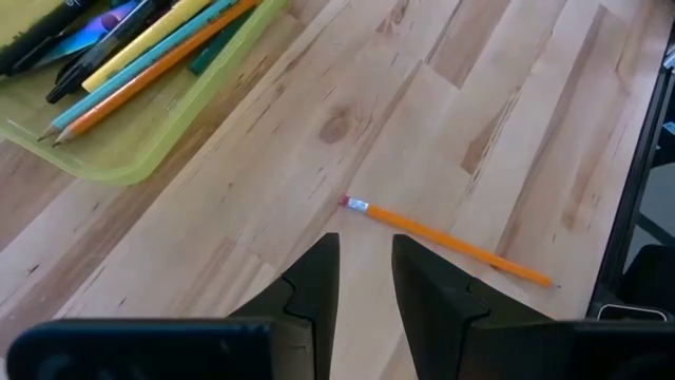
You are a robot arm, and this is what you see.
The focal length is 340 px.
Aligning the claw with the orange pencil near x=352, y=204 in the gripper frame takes 0.2 centimeters left and 3.5 centimeters down.
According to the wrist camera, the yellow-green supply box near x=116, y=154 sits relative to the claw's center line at 0.6 centimeters up.
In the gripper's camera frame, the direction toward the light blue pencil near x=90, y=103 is up.
